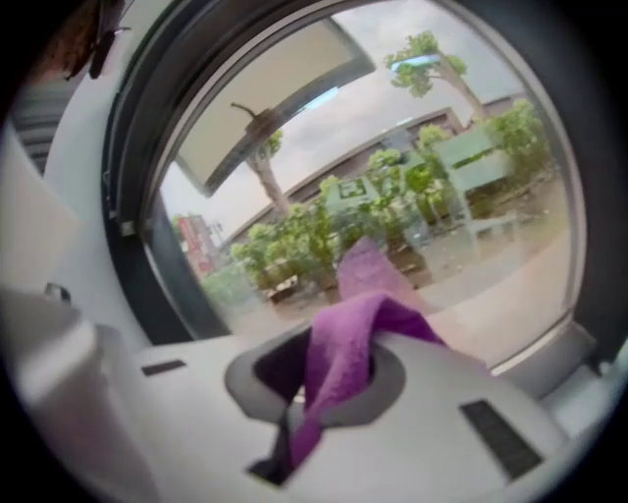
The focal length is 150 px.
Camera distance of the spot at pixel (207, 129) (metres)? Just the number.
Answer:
0.371
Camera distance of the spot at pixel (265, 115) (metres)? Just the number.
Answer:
0.341
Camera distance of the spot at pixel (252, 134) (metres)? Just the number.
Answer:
0.382
